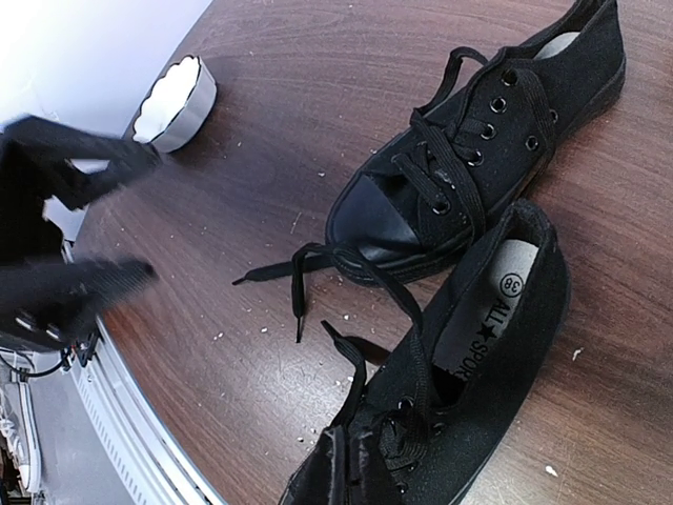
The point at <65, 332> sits 131 millimeters from the camera.
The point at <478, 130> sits 174 millimeters from the camera.
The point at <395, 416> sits 147 millimeters from the camera.
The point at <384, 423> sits 149 millimeters from the camera.
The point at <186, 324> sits 318 millimeters from the camera.
